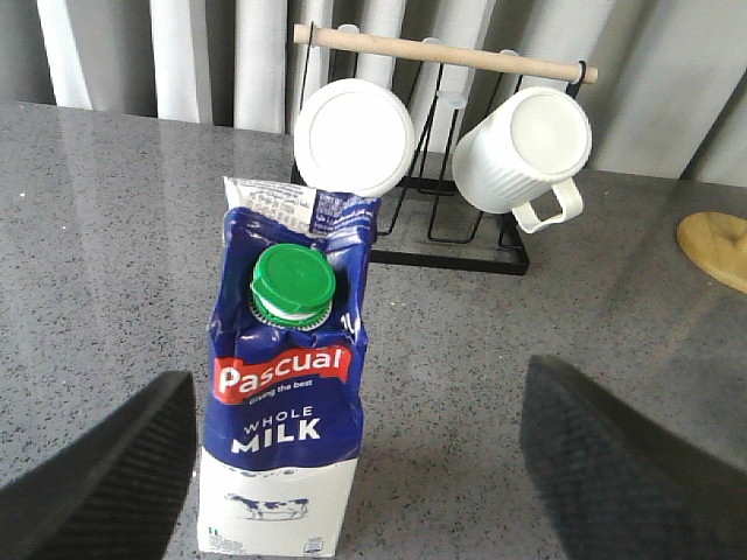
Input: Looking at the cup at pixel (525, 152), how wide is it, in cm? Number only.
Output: 11.3
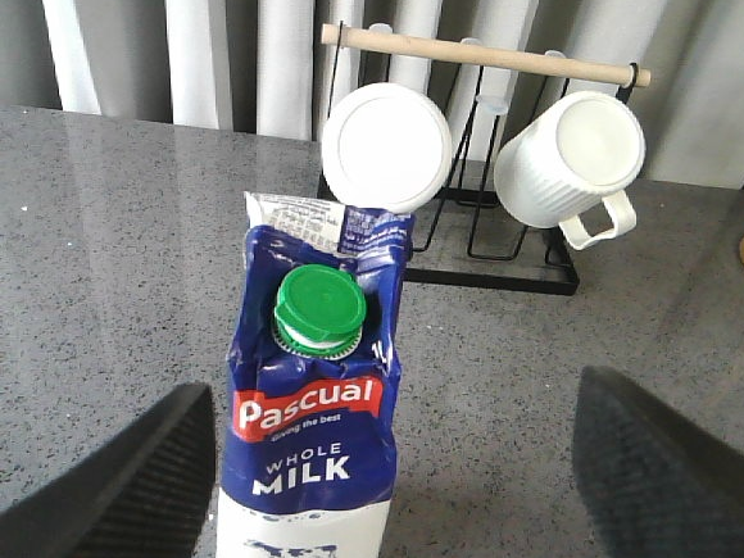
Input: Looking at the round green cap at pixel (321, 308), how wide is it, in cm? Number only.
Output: 2.9
